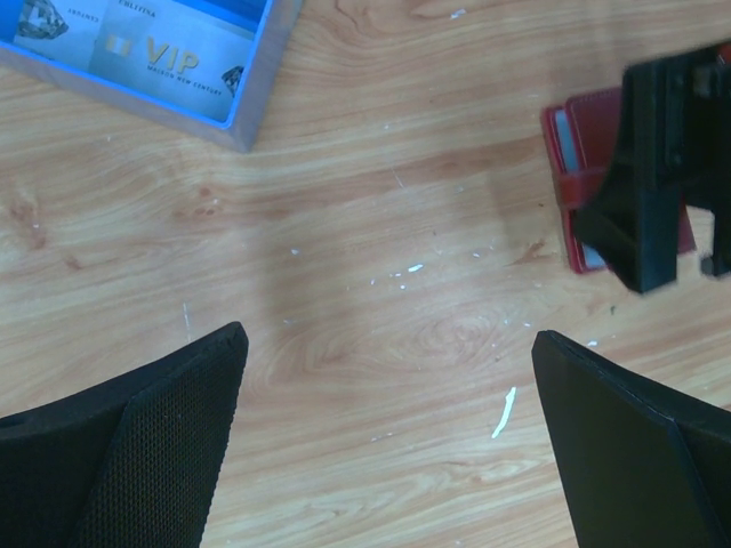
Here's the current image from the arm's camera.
**Quick one, camera's view: which side of the white fleck at (509, 399) is farther from the gripper, right or left?**
right

**Which sideways direction, left or right, would bring the gripper nearer to the white fleck at (509, 399) as the camera sees it?**
right

